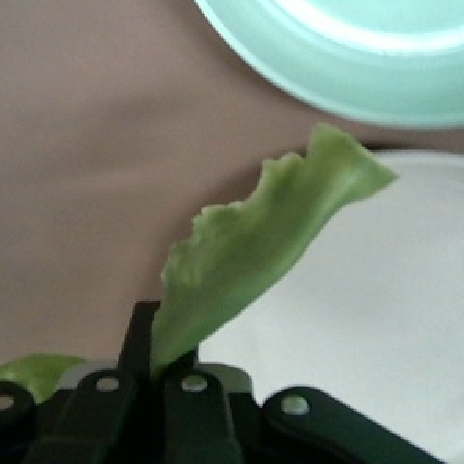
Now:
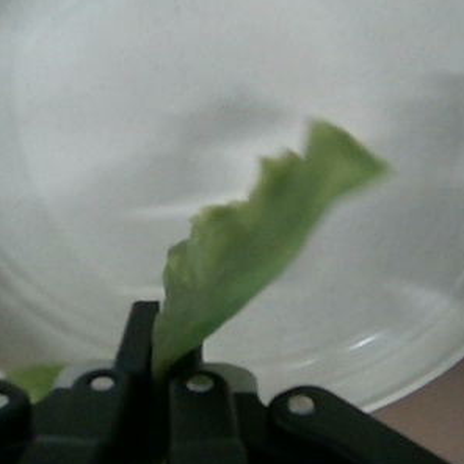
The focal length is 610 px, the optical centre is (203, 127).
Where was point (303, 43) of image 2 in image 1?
[440, 257]
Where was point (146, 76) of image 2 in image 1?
[342, 281]
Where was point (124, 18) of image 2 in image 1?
[332, 250]
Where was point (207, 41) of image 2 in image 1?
[382, 260]
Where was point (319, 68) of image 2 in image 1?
[449, 270]
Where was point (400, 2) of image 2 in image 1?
out of view
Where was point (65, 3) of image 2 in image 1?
hidden
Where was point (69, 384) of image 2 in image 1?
on the gripper
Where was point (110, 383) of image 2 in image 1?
on the gripper
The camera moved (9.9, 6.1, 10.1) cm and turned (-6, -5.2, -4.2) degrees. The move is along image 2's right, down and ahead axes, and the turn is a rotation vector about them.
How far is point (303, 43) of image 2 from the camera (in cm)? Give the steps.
Match in image 1: (440, 257)
Lens distortion: small
Without the rotation = (440, 257) rotated by (6, 5.2, 4.2) degrees = (493, 215)
Parallax in x = 493 - 303 = 190 px
Pixels from centre = 493 - 203 = 290 px
Depth = (focal length * move right - pixels from centre * move ahead) / parallax = (610 * 9.9 - 290 * 10.1) / 190 = (6039 - 2929) / 190 = 3110 / 190 = 16.4 cm
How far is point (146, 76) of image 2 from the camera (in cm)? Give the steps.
Match in image 1: (342, 281)
Lens distortion: small
Without the rotation = (342, 281) rotated by (6, 5.2, 4.2) degrees = (388, 229)
Parallax in x = 388 - 146 = 242 px
Pixels from centre = 388 - 203 = 185 px
Depth = (focal length * move right - pixels from centre * move ahead) / parallax = (610 * 9.9 - 185 * 10.1) / 242 = (6039 - 1868.5) / 242 = 4170.5 / 242 = 17.2 cm
